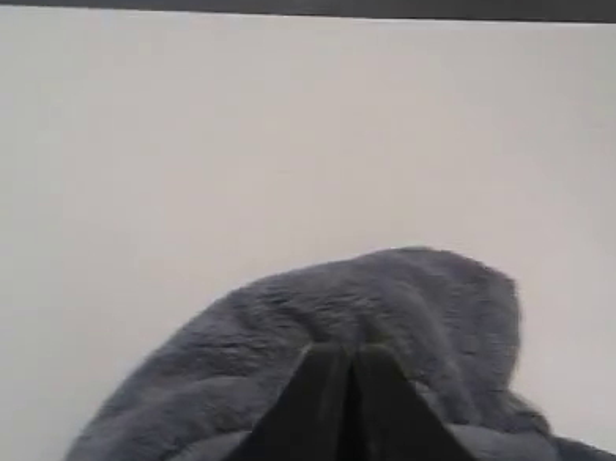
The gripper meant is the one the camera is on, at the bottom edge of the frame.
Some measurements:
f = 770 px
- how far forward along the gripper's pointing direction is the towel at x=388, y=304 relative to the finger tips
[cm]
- 15.4cm
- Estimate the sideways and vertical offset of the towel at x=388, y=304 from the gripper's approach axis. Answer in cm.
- Right: 1.8cm, down: 5.3cm
